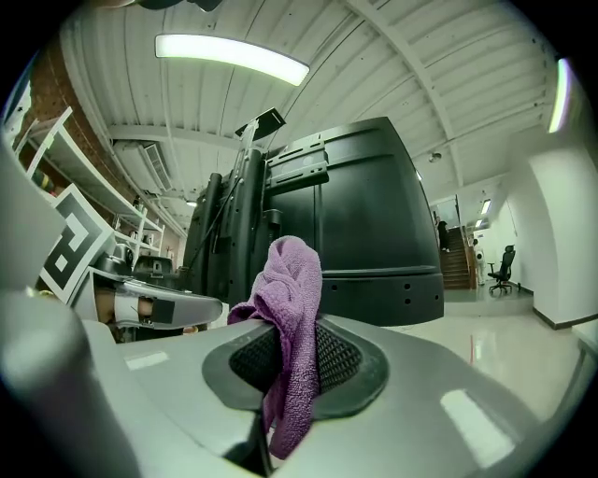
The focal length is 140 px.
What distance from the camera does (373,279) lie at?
26.5 cm

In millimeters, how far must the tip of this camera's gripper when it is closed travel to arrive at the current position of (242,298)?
238

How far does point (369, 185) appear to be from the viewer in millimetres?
334

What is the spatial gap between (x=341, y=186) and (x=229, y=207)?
1.139 ft

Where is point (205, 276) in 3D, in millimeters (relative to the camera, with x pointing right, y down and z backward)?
(-320, 122, -416)

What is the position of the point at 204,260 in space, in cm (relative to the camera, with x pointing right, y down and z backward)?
(-32.2, 6.8, -41.9)

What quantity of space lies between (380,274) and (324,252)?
0.138 m

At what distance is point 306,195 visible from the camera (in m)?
0.416

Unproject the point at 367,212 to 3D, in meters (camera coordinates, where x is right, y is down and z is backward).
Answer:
(0.165, -0.069, -0.320)

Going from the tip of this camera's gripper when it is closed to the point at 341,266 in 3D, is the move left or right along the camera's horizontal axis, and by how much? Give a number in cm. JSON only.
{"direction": "right", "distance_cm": 10.3}

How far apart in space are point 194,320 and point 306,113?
2.001m

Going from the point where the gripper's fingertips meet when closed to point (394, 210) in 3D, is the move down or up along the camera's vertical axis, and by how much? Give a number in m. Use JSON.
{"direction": "up", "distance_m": 0.124}

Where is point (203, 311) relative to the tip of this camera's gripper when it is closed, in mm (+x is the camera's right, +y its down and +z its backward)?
(-95, 22, -16)

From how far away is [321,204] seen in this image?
383 millimetres

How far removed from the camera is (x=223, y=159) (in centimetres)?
199.5

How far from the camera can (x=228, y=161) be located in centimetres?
205.5

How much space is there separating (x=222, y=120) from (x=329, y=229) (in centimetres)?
204.1

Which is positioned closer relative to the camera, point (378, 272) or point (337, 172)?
point (378, 272)

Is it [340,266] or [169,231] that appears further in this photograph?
[169,231]

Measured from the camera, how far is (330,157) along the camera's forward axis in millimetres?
414

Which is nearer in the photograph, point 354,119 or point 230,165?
point 354,119

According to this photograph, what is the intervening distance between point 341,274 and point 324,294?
0.057 meters

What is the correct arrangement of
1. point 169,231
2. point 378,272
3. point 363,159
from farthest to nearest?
point 169,231
point 363,159
point 378,272

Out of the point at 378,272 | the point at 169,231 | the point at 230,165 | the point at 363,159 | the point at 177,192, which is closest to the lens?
the point at 378,272

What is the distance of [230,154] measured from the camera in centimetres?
191.5

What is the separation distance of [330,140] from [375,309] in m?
0.533

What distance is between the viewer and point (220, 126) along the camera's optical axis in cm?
139.4
